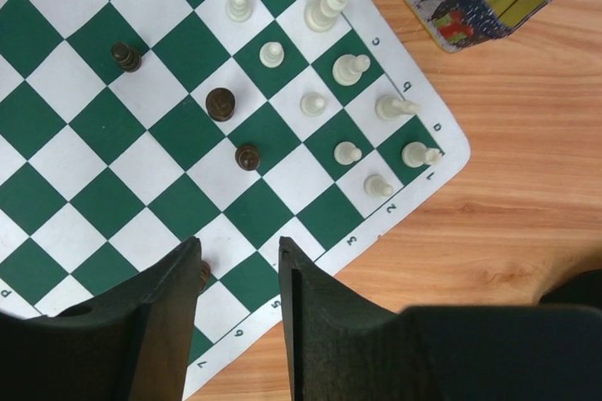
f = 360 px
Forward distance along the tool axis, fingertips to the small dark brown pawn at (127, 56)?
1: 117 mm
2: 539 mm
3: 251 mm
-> 1
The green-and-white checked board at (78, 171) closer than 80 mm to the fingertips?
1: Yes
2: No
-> 2
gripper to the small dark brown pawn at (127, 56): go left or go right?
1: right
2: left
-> 2
